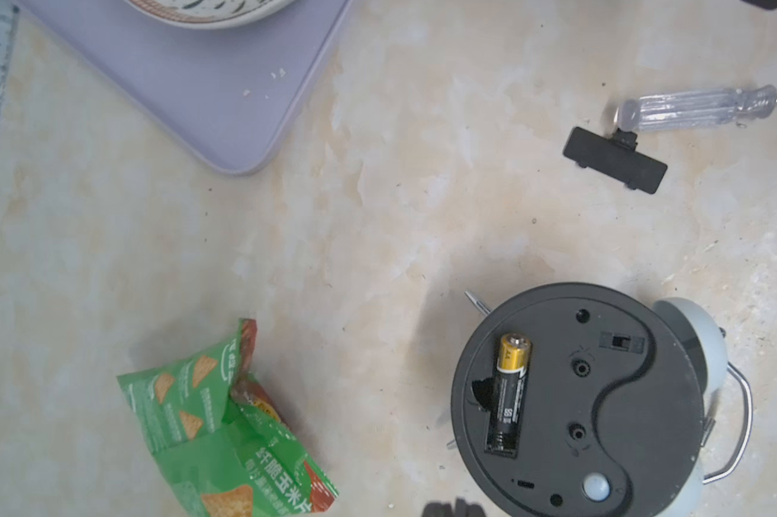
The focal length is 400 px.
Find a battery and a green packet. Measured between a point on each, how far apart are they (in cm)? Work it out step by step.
Battery: pixel (516, 347), depth ≈ 18.2 cm
Green packet: pixel (239, 470), depth ≈ 21.5 cm
Offset in the image plane ≈ 15.8 cm
Depth offset = 21.5 - 18.2 = 3.3 cm
Straight-line distance = sqrt(offset in the image plane^2 + depth offset^2) = sqrt(15.8^2 + 3.3^2) = 16.1 cm
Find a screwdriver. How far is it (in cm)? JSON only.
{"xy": [697, 109], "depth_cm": 20.9}
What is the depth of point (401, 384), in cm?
25.3
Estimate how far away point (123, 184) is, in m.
0.28
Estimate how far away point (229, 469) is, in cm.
21.5
